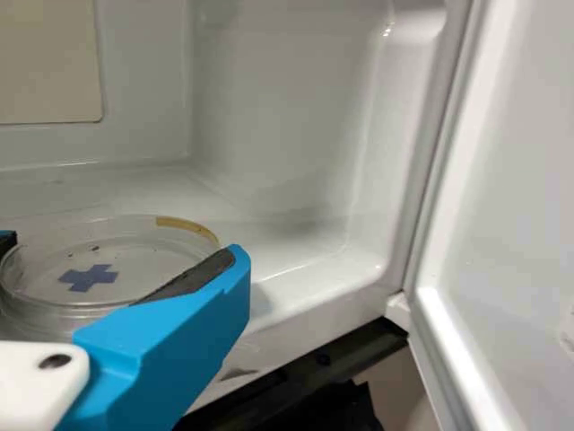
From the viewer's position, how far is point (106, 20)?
33.1 centimetres

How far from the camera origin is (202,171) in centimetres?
39.8

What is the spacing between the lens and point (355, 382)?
24.9 cm

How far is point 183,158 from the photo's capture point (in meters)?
0.42

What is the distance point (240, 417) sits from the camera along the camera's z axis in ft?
0.68

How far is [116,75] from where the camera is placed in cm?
35.4
